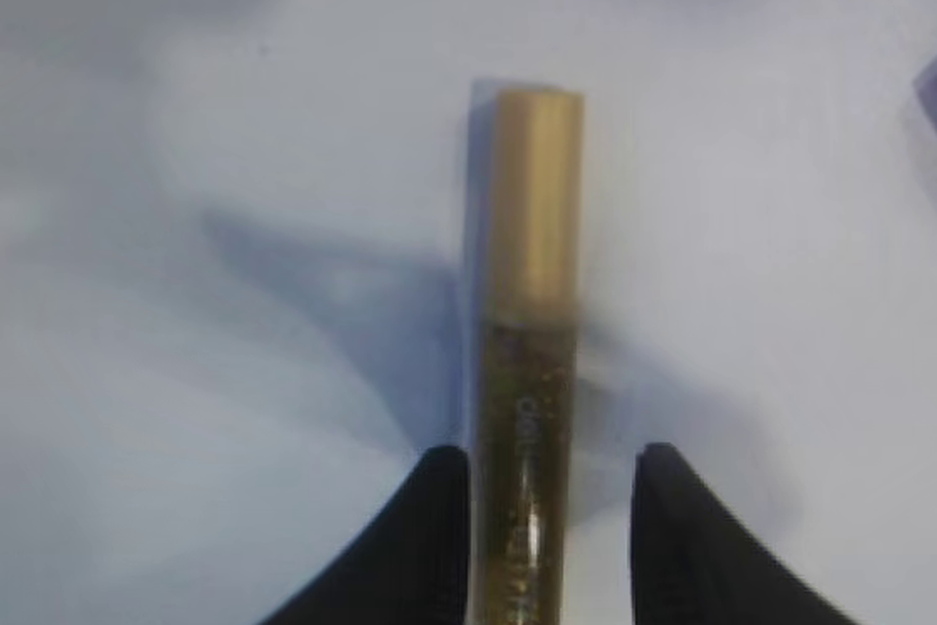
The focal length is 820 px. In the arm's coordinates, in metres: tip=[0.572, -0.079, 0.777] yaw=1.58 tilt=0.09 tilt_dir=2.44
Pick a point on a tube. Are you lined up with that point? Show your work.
Tube: at (528, 346)
Going straight down, the gripper lands at: (552, 502)
Offset right in the picture ≈ -0.004 m
Offset up in the picture ≈ 0.024 m
Picture right, in the arm's axes = (cos(yaw), sin(yaw)) = (cos(1.58), sin(1.58)) = (-0.009, 1.000)
Picture up, in the arm's axes = (-sin(yaw), cos(yaw)) = (-1.000, -0.009)
Move = offset right × picture right + offset up × picture up = -0.004 × (-0.009, 1.000) + 0.024 × (-1.000, -0.009) = (-0.024, -0.004) m
New position = tip + move = (0.572, -0.079) + (-0.024, -0.004) = (0.548, -0.083) m
Distance to move = √((-0.024)² + (-0.004)²) = 0.024 m
Lined up (within 0.02 m)? 0.024 ≥ 0.02, so no
